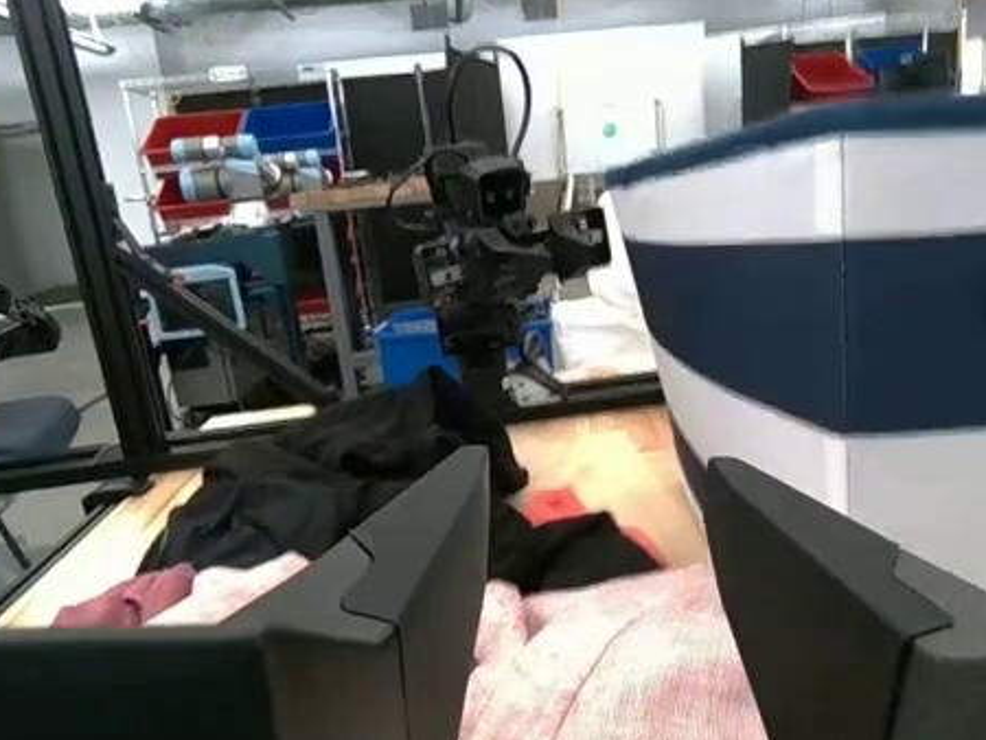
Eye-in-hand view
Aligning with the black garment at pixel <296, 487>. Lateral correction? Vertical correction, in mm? left: 160, down: 172
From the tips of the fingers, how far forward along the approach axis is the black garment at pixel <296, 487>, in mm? 291
